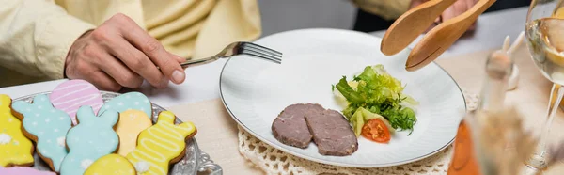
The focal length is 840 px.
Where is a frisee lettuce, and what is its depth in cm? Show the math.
Position in the image: (377, 98)
Edge pixels: (338, 81), (416, 119)
Size in the image = √((416 − 338)² + (119 − 81)²) = 87 px
True size ≈ 9.5 cm
Depth = focal length × true size / size in the image = 840 × 9.5 / 87 = 91.7 cm
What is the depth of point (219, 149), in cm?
88.3
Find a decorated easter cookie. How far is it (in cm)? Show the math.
Position in the image: (44, 128)
Edge pixels: (33, 99), (58, 169)
Size in the image = √((58 − 33)² + (169 − 99)²) = 74 px
True size ≈ 7.0 cm
Depth = focal length × true size / size in the image = 840 × 7.0 / 74 = 79.5 cm
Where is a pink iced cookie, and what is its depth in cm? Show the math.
Position in the image: (75, 97)
Edge pixels: (49, 98), (101, 96)
Size in the image = √((101 − 49)² + (98 − 96)²) = 52 px
True size ≈ 5.2 cm
Depth = focal length × true size / size in the image = 840 × 5.2 / 52 = 84.0 cm
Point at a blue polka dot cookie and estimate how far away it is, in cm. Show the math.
Position in the image: (129, 103)
Edge pixels: (100, 108), (149, 103)
Size in the image = √((149 − 100)² + (108 − 103)²) = 49 px
True size ≈ 5.0 cm
Depth = focal length × true size / size in the image = 840 × 5.0 / 49 = 85.7 cm
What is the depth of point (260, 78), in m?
1.002
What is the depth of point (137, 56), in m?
0.923
